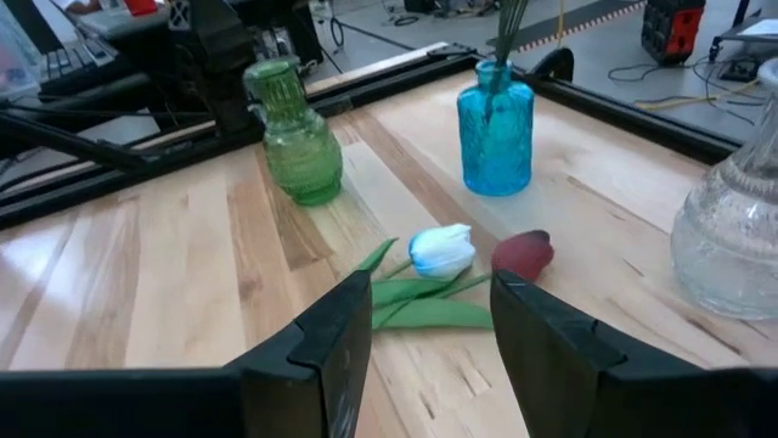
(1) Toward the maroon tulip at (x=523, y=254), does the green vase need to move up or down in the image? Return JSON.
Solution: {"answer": "down"}
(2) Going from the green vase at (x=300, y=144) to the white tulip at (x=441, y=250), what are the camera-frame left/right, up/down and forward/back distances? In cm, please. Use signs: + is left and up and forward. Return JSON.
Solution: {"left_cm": -11.7, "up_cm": -8.9, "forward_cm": -8.7}
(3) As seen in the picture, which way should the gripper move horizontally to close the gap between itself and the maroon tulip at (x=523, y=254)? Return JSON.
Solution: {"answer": "right"}
